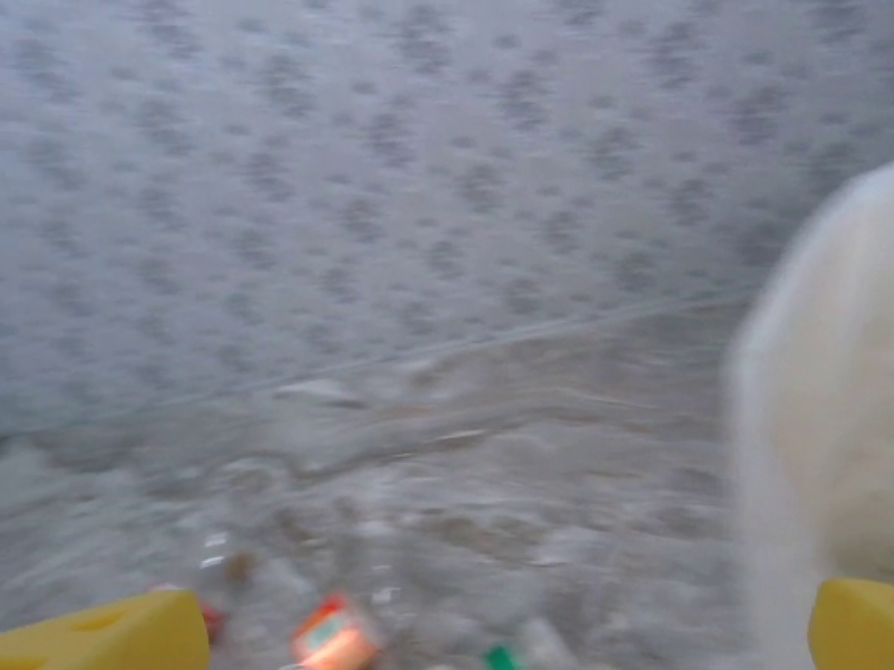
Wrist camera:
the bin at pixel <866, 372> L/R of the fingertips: Right
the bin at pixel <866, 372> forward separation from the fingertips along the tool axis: 6.2 inches
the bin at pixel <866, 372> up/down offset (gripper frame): 1.2 inches down
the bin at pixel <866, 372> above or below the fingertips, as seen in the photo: Above
